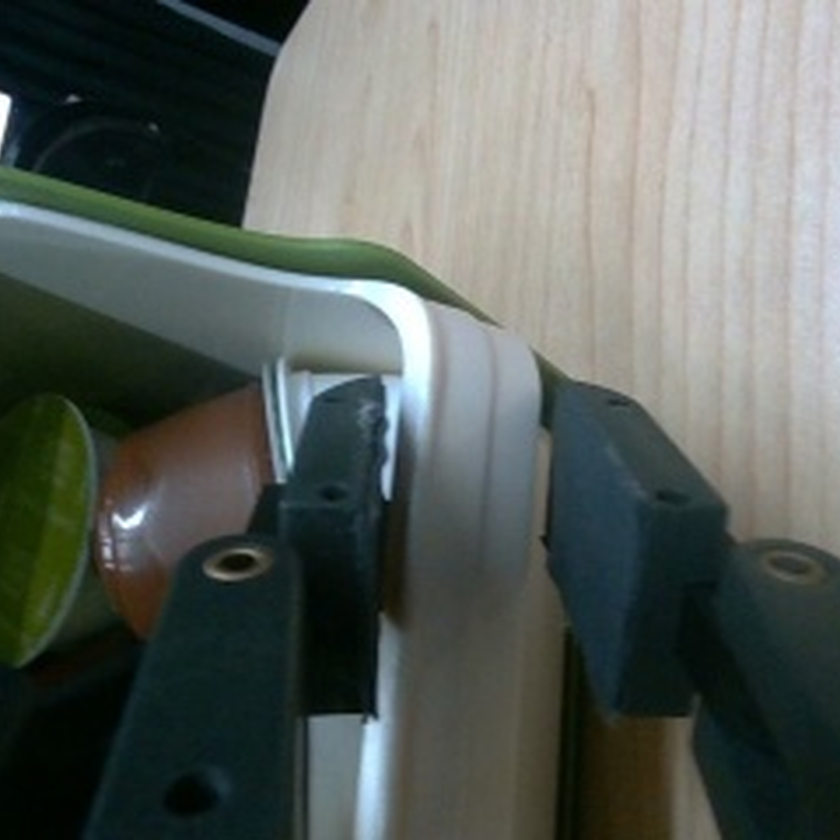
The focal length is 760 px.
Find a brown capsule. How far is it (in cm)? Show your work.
Pixel: (180, 505)
Opposite edges: (101, 571), (261, 399)
Span in the image = sqrt((261 - 101)^2 + (571 - 399)^2) = 235 px
True span: about 3.4 cm
Depth = focal length * true span / span in the image = 760 * 3.4 / 235 = 11.0 cm
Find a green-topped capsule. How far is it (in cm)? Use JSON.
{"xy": [19, 526], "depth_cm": 14.4}
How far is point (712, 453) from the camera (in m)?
0.132
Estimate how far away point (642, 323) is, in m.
0.154
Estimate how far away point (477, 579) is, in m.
0.087
